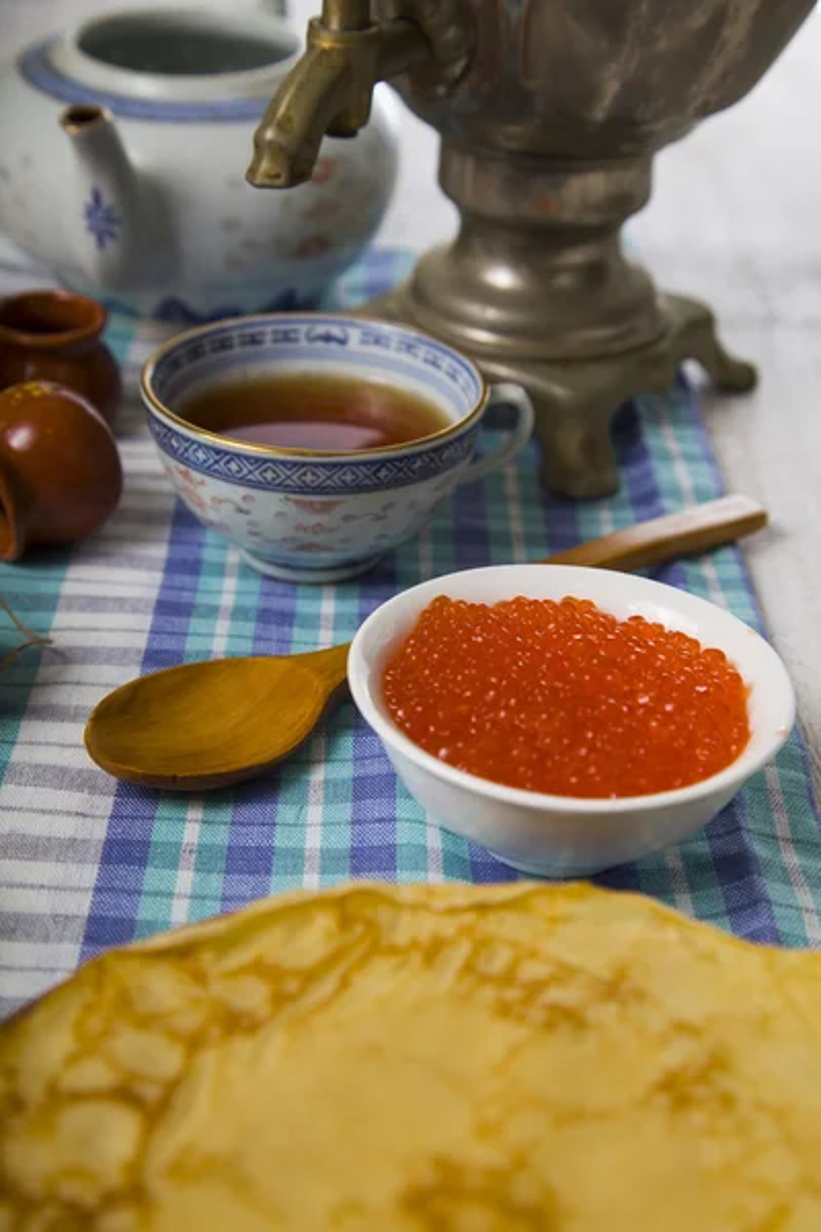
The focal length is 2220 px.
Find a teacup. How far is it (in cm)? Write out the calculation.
Location: (323, 483)
Edge pixels: (154, 438), (524, 442)
Size in the image = sqrt((524 - 154)^2 + (442 - 438)^2) = 370 px
Physical size ≈ 10.4 cm
Depth = focal length * physical size / size in the image = 2220 * 10.4 / 370 = 62.4 cm
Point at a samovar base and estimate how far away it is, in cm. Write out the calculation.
Location: (594, 385)
Edge pixels: (356, 311), (750, 389)
Size in the image = sqrt((750 - 356)^2 + (389 - 311)^2) = 402 px
Physical size ≈ 13.1 cm
Depth = focal length * physical size / size in the image = 2220 * 13.1 / 402 = 72.3 cm
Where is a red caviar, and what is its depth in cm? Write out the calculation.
Location: (567, 697)
Edge pixels: (386, 672), (748, 725)
Size in the image = sqrt((748 - 386)^2 + (725 - 672)^2) = 366 px
Physical size ≈ 8.8 cm
Depth = focal length * physical size / size in the image = 2220 * 8.8 / 366 = 53.4 cm
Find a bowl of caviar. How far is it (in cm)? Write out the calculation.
Location: (567, 709)
Edge pixels: (349, 680), (789, 734)
Size in the image = sqrt((789 - 349)^2 + (734 - 680)^2) = 443 px
Physical size ≈ 10.6 cm
Depth = focal length * physical size / size in the image = 2220 * 10.6 / 443 = 53.1 cm
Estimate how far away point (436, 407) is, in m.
0.664
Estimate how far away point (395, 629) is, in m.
0.560
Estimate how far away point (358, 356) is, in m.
0.679
